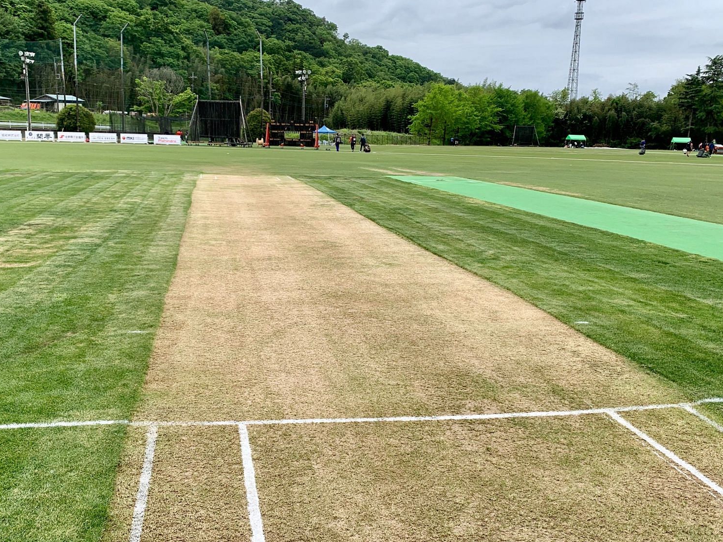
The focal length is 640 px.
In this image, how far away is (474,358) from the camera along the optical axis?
7320 millimetres

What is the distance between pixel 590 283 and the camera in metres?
10.9

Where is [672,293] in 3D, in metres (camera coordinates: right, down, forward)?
(4.86, 0.36, 10.28)

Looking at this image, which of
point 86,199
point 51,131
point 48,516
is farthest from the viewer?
point 51,131

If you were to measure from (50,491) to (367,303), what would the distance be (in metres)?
5.65

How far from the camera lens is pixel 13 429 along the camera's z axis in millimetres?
5030

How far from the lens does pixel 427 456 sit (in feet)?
16.6

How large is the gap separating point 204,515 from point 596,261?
10348 mm

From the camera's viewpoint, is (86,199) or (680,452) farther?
(86,199)

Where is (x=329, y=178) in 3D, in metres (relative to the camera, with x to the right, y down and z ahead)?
(-1.49, -4.20, 29.59)

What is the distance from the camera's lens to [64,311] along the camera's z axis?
326 inches

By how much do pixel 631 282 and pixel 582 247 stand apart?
3.05m

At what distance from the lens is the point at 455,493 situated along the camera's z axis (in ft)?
14.9

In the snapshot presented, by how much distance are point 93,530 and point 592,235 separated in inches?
552

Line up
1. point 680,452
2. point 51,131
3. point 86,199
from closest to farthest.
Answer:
point 680,452, point 86,199, point 51,131

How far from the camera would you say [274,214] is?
17702 millimetres

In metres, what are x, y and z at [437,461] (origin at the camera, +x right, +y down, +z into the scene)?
(0.59, 1.49, 4.98)

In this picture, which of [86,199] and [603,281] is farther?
[86,199]

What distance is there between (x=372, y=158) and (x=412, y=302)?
44.9 m

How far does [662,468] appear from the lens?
503 cm

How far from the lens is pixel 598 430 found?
564cm

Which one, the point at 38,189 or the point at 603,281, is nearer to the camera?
the point at 603,281

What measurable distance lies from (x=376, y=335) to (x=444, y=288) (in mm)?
2723
